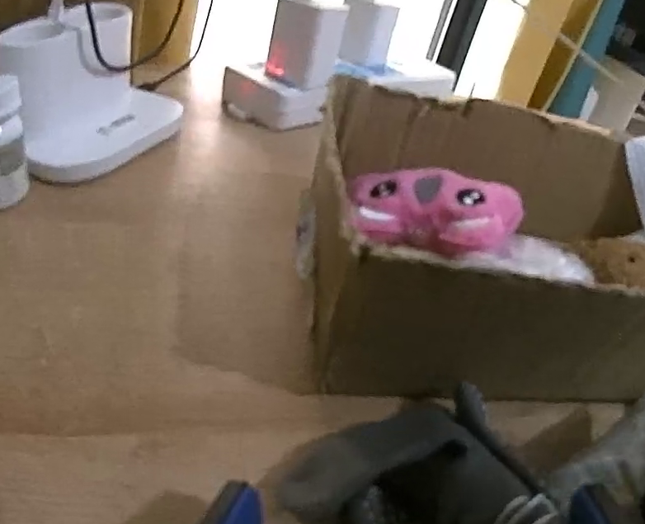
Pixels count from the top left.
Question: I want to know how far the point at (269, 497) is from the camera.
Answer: About 0.135 m

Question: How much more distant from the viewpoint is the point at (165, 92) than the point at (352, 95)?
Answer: About 0.133 m

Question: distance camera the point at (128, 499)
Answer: About 0.127 m

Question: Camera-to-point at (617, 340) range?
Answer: About 0.143 m

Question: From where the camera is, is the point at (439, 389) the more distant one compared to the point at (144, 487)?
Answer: Yes

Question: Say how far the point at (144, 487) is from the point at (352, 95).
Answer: About 0.174 m

